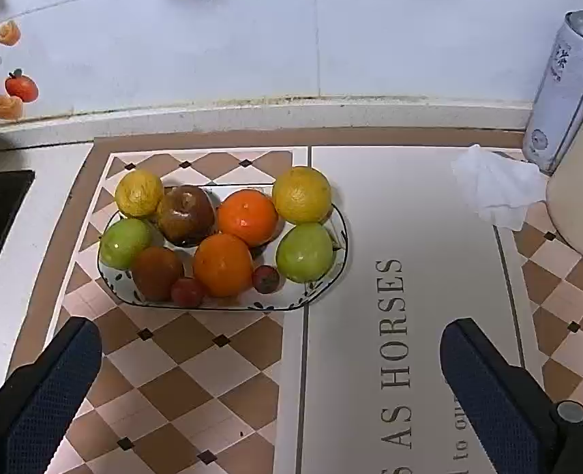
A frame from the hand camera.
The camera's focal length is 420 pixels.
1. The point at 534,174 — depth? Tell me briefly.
It's about 489 mm away.
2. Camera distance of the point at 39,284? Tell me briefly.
453 mm, roughly.
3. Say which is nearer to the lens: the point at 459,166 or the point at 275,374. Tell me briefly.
Closer: the point at 275,374
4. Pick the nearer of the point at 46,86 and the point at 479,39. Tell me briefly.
The point at 479,39 is the nearer one.
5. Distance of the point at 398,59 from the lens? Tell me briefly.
478 mm.
